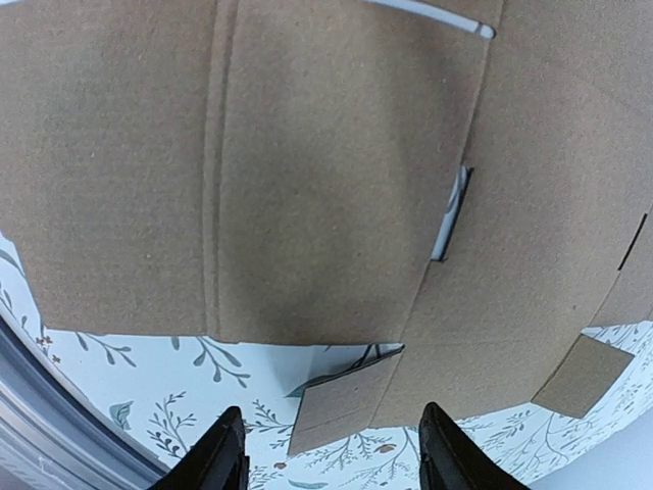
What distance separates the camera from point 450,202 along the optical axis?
0.09m

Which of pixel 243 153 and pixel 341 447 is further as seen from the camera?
pixel 341 447

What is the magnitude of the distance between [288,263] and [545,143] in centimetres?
8.3

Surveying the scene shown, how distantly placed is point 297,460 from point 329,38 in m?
0.18

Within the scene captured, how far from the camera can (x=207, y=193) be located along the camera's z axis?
8.1cm

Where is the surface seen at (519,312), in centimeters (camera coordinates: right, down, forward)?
(7.6, 2.8, 12.2)

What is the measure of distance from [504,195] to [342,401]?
0.09 m

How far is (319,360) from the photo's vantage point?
0.12 metres

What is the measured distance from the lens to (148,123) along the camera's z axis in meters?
0.07

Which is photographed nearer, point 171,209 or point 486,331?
point 171,209

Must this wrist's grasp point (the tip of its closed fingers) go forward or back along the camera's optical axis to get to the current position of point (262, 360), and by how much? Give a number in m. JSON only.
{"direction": "forward", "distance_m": 0.020}

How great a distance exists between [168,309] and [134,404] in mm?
61

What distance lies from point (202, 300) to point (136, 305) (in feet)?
0.07

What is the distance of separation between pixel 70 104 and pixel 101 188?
23 millimetres

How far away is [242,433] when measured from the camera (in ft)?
0.30

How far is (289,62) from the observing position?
0.07 m

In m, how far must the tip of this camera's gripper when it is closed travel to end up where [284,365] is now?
0.03

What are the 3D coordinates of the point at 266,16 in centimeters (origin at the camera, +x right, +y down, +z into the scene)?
(-1.3, -4.8, 6.2)

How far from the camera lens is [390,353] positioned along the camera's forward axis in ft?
0.40

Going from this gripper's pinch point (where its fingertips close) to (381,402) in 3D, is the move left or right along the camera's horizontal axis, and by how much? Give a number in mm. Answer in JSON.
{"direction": "right", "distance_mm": 21}

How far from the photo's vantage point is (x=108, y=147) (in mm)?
70

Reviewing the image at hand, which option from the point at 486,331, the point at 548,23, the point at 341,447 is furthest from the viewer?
the point at 341,447

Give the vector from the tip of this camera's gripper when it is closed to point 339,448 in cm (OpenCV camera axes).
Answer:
(0.4, 5.1, 6.2)

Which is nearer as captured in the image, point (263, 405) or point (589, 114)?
point (589, 114)

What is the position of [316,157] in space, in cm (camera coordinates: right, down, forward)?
(-0.3, -2.0, 8.1)

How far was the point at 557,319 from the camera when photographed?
0.13m

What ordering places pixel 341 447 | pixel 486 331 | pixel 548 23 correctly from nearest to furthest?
pixel 548 23
pixel 486 331
pixel 341 447
